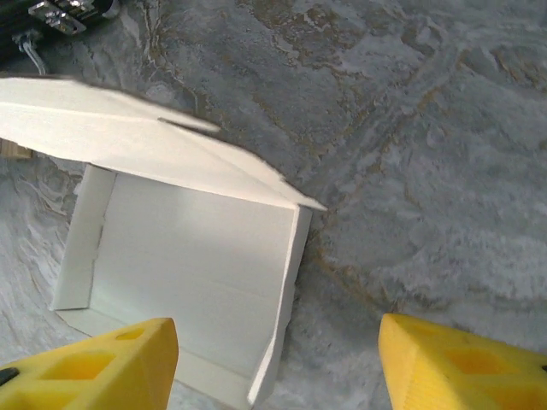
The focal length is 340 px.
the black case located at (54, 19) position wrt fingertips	left: 20.5 cm; up: 9.8 cm; forward: 28.4 cm
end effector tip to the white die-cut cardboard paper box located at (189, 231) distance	19.6 cm
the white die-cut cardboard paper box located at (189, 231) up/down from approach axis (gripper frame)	down: 6.5 cm
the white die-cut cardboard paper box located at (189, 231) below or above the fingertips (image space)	above
